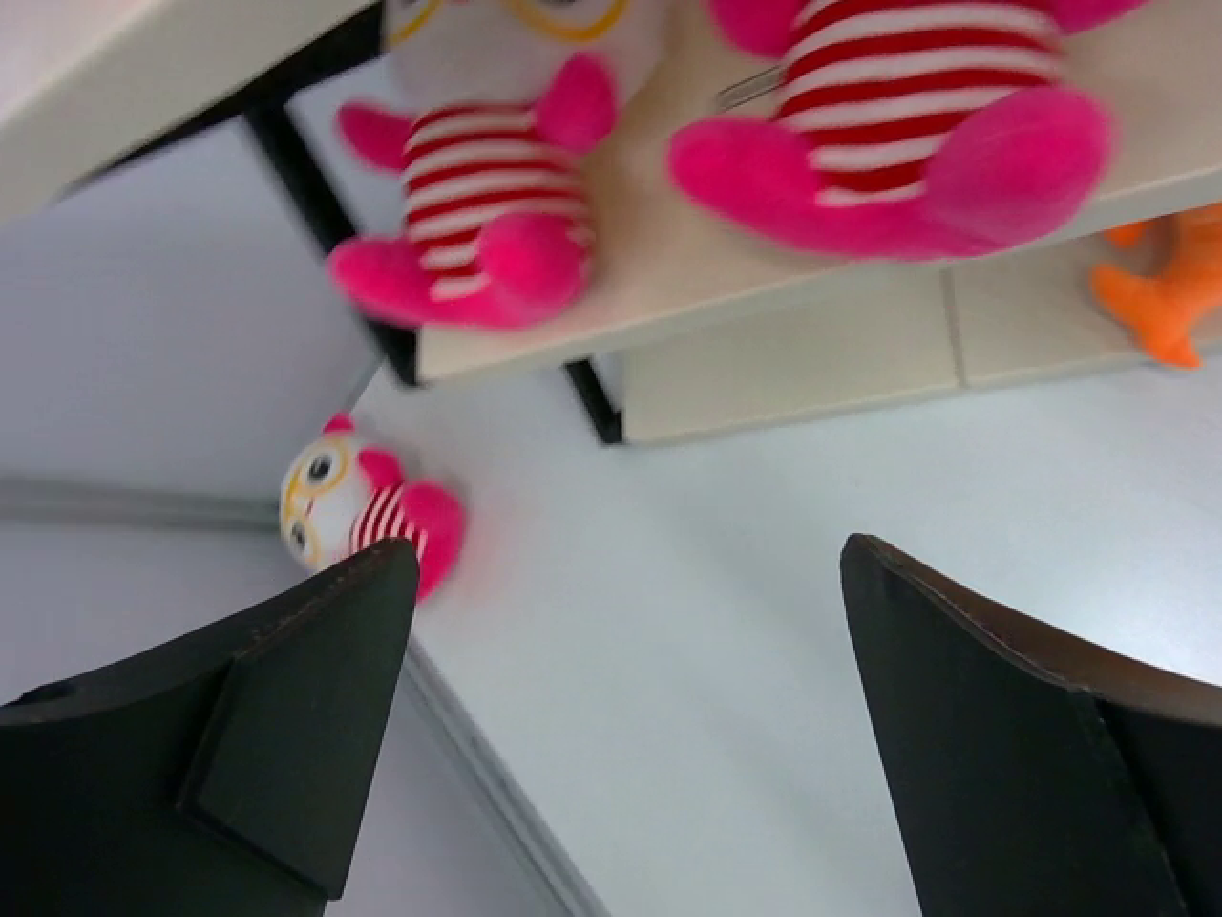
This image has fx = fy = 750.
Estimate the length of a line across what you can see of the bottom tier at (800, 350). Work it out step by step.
True span ~ 30.4 cm
Endpoints: (625, 380), (1090, 301)
Apparent span = sqrt((1090 - 625)**2 + (380 - 301)**2) = 472 px
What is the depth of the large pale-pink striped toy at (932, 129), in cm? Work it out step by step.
True span ~ 11.1 cm
Endpoints: (682, 129), (1112, 129)
Apparent span = 1112 - 682 = 430 px
Distance = focal length * true span / apparent span = 750 * 11.1 / 430 = 19.4 cm
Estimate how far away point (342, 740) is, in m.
0.113
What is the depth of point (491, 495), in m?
0.642
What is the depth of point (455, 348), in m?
0.353
